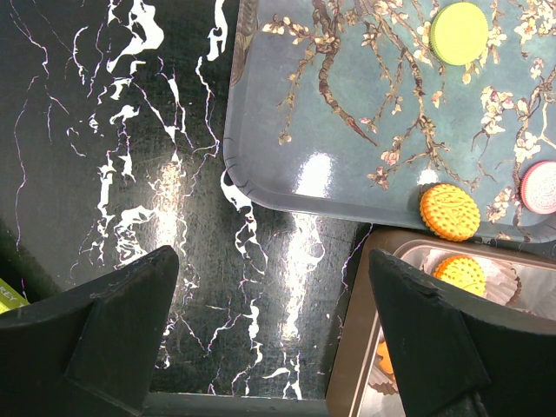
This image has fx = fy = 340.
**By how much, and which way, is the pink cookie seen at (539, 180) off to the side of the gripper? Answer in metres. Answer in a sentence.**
The lateral move that lines the hand up with the pink cookie seen at (539, 180) is 0.220 m to the right.

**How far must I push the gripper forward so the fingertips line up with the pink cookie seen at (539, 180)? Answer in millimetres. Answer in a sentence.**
In the pointing direction, the distance still to close between the jaws and the pink cookie seen at (539, 180) is 122 mm.

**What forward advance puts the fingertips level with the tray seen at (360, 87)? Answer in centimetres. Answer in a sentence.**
Only counting the approach direction, the tray seen at (360, 87) is forward of the fingertip plane by 16.0 cm.

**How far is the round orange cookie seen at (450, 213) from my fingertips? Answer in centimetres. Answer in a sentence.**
The distance from the fingertips to the round orange cookie seen at (450, 213) is 17.3 cm.

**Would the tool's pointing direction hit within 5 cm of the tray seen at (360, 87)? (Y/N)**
N.

